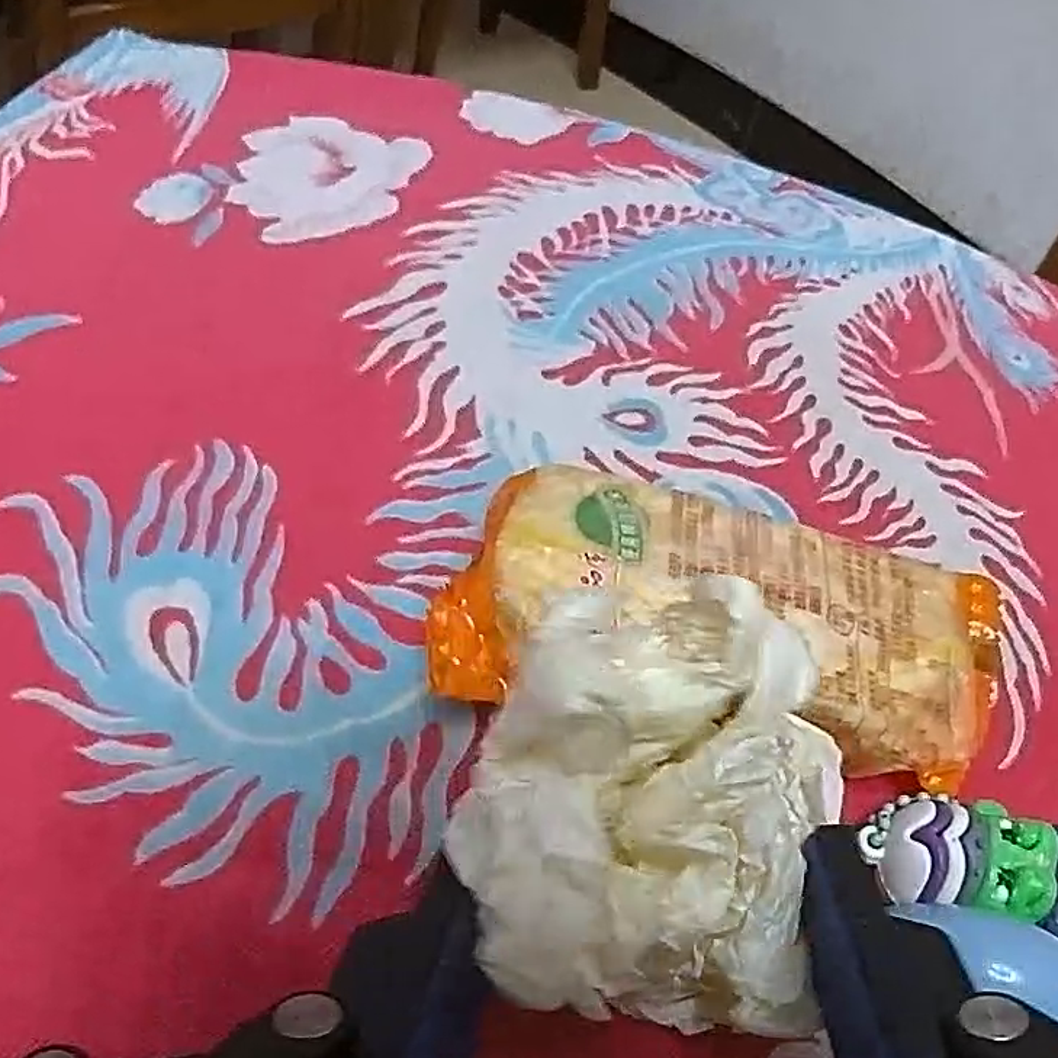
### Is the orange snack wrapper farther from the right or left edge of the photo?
left

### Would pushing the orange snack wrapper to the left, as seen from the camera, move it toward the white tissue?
yes

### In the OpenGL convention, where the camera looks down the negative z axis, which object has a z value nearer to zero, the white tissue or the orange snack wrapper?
the white tissue

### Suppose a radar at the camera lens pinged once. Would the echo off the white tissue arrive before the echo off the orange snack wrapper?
yes

